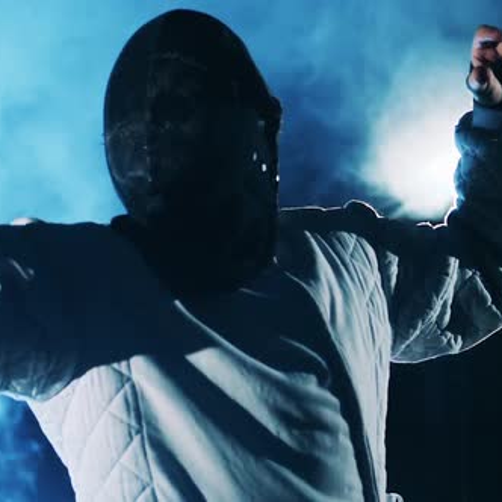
(1) Estimate how far from the lens the mask mesh face guard is.
Solution: ~1.20 m
(2) The mask mesh face guard — how wide is it in reality?
Solution: ~0.23 m
